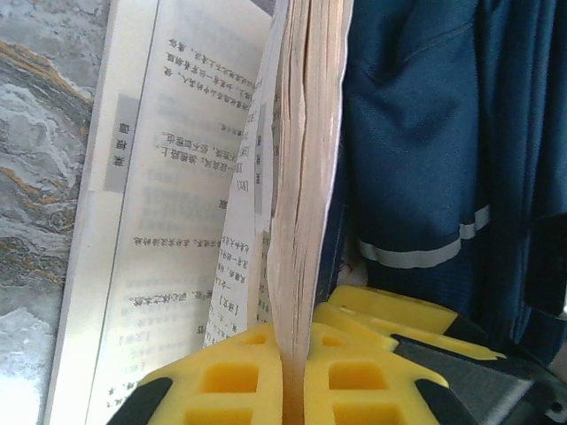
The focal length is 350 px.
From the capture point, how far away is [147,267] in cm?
12.3

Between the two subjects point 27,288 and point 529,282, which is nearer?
point 27,288

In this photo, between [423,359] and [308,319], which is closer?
[308,319]

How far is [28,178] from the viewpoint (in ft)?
0.313

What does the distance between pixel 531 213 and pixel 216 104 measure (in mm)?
150

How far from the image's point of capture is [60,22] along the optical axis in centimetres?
9.6

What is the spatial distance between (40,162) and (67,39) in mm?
36

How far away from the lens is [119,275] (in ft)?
0.382

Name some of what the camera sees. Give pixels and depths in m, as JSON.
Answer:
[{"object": "book", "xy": [306, 133], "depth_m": 0.068}, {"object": "student bag", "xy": [425, 124], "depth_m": 0.138}]

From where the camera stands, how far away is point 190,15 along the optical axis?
12.2 centimetres

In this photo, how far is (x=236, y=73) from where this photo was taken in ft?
0.454

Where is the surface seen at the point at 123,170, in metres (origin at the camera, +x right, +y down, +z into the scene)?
(-0.054, -0.014, 0.113)

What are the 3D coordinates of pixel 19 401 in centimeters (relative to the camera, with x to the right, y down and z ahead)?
(-7.9, 5.5, 10.1)

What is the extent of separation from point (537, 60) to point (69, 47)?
15.6 cm

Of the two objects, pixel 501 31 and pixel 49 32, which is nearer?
pixel 49 32

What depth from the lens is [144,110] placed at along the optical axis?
0.115 metres

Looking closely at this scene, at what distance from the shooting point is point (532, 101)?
13.3cm

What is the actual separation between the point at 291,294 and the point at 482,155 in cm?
12.7
